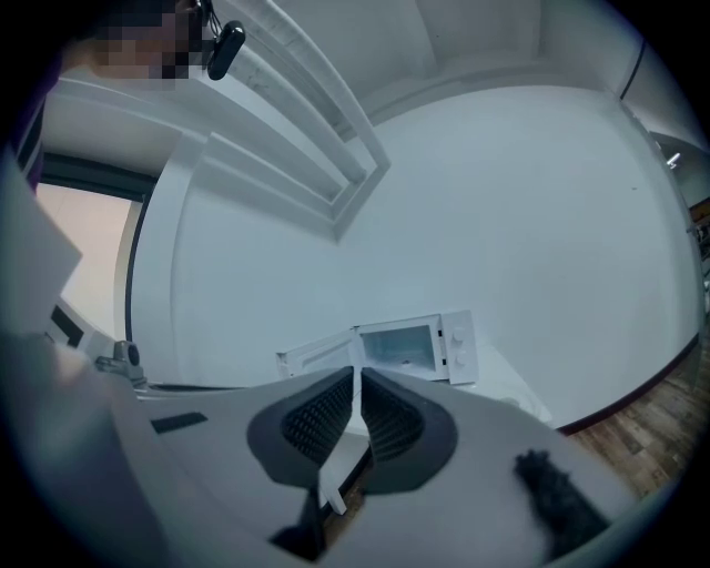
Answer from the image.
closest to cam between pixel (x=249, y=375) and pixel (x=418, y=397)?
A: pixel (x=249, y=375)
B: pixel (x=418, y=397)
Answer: B
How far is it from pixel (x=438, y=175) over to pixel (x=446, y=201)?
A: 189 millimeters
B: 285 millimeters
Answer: A
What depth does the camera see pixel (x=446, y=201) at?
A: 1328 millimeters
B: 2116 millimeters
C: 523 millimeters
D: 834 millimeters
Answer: D
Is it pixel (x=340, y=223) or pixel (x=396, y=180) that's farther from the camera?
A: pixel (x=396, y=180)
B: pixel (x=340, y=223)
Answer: B
